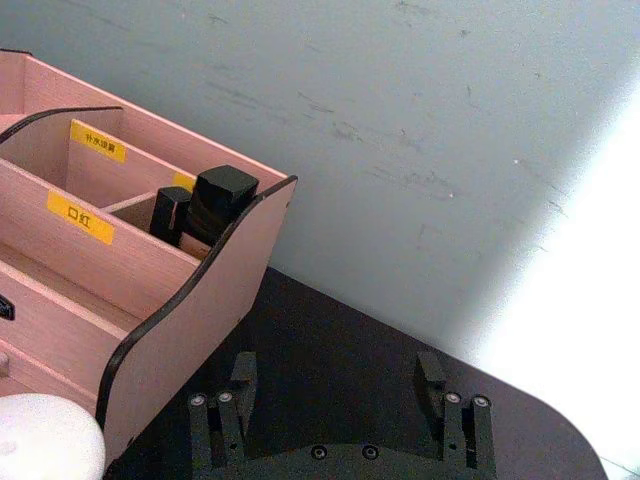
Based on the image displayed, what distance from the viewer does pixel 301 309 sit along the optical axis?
15.72 inches

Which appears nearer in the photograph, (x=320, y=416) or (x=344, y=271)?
(x=320, y=416)

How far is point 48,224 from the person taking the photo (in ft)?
0.82

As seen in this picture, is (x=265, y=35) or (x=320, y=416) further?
(x=265, y=35)

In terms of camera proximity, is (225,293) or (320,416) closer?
(225,293)

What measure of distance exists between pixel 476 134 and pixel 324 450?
1.068ft

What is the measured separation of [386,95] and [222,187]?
0.21 m

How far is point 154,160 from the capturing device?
0.922 ft

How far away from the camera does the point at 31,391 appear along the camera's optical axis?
22.8 centimetres

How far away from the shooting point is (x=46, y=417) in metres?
0.09

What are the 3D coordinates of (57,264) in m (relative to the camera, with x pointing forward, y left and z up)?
(0.259, 0.172, -0.016)

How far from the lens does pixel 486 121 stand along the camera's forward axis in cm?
34.8

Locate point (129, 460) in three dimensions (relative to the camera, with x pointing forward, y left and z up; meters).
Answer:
(0.222, 0.107, -0.125)

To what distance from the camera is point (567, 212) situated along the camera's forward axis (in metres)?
0.36

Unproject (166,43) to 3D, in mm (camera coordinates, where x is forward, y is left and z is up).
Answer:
(404, 156, 204)

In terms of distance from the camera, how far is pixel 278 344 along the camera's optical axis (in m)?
0.34

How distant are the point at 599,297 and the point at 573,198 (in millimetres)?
105

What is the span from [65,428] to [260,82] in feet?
1.20

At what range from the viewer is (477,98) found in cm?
34.4

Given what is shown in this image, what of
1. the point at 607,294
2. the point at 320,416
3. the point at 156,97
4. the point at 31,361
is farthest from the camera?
the point at 156,97

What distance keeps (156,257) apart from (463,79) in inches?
11.43

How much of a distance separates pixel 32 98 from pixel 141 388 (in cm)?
30.9

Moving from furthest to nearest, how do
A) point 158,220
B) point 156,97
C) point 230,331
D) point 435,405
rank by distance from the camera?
point 156,97 → point 230,331 → point 158,220 → point 435,405
